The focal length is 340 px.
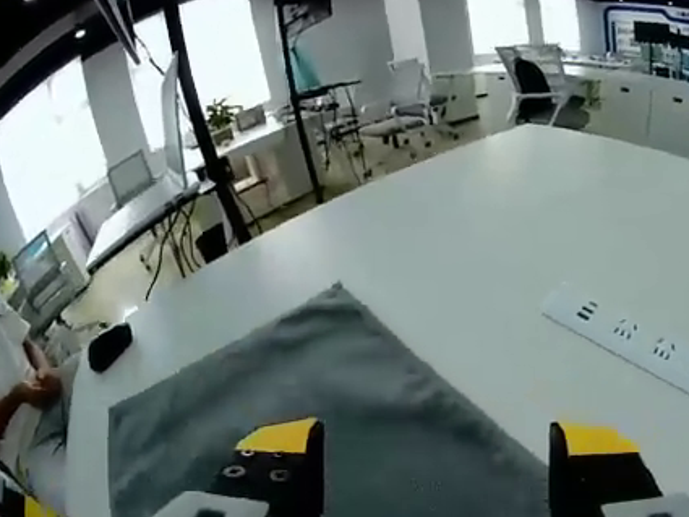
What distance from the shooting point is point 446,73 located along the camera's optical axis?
328.9 cm

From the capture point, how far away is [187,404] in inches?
12.20

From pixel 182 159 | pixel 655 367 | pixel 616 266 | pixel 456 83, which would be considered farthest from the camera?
pixel 456 83

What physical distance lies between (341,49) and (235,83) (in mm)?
1439

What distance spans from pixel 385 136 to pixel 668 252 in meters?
2.73

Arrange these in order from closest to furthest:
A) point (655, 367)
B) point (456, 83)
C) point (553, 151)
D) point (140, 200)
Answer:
1. point (655, 367)
2. point (553, 151)
3. point (140, 200)
4. point (456, 83)

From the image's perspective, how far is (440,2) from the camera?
3.23 metres

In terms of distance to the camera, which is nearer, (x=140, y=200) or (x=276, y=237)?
(x=276, y=237)

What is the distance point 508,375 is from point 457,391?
4.2cm

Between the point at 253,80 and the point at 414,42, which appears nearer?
the point at 414,42

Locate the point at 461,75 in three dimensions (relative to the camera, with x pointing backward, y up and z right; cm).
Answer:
(-320.8, 202.0, 115.2)

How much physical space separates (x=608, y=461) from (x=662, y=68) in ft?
19.99

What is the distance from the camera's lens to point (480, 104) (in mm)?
3857

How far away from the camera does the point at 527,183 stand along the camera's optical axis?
494 mm

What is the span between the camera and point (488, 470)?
17.3 cm

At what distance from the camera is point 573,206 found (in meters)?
0.40

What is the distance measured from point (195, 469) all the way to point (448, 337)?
260 mm

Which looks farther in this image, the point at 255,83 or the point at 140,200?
the point at 255,83

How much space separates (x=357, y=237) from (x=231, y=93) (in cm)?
425.5

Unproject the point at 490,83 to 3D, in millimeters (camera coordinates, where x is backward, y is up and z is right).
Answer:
(-2803, 1730, 1307)

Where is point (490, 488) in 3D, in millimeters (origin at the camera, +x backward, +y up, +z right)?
(-163, -143, 81)

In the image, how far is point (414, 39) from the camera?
3.52 meters

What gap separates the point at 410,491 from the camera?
0.593 feet
